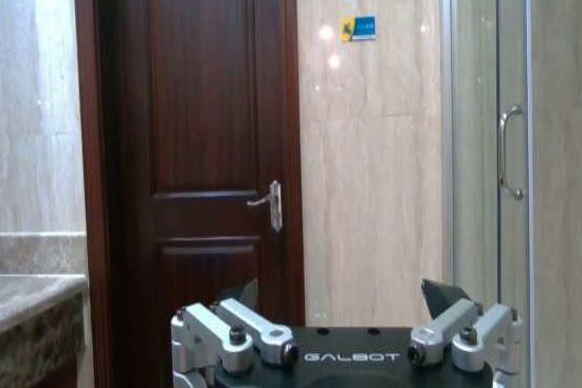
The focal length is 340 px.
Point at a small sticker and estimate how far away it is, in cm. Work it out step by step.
Position in the image: (356, 28)
Edges: (340, 29), (376, 27)
Span in the image = √((376 - 340)² + (29 - 27)²) = 36 px
Real span ≈ 13.2 cm
Distance from the camera = focal length × real span / span in the image = 340 × 13.2 / 36 = 124.7 cm
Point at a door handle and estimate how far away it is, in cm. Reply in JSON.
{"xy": [515, 111], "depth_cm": 80.1}
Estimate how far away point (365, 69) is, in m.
1.27
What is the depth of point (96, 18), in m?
1.31
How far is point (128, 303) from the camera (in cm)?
144.4
